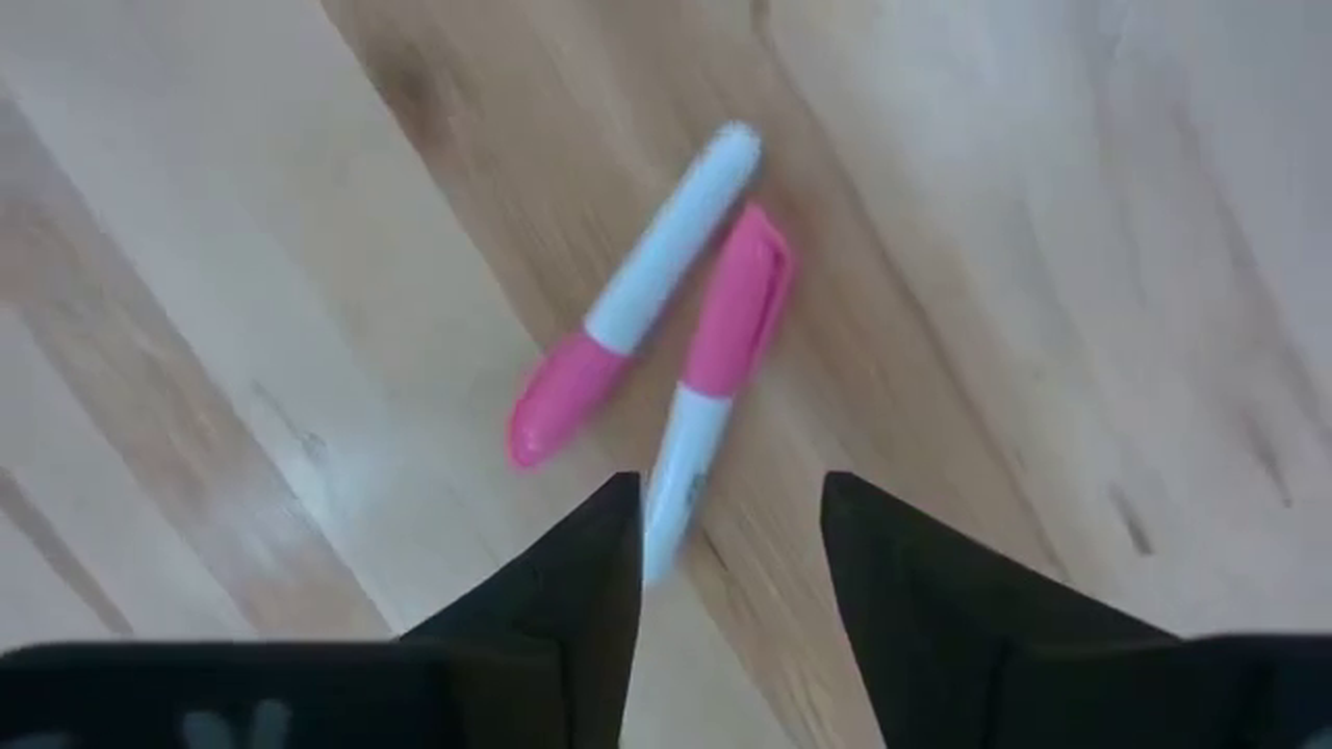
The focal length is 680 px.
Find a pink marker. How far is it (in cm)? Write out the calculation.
Position in the image: (571, 383)
Opposite edges: (512, 461), (757, 135)
Apparent span = sqrt((757 - 512)**2 + (461 - 135)**2) = 408 px
Real span ~ 9.3 cm
Depth = focal length * real span / apparent span = 680 * 9.3 / 408 = 15.5 cm
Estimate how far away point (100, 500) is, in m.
0.202
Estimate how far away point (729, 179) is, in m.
0.135
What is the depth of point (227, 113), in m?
0.157
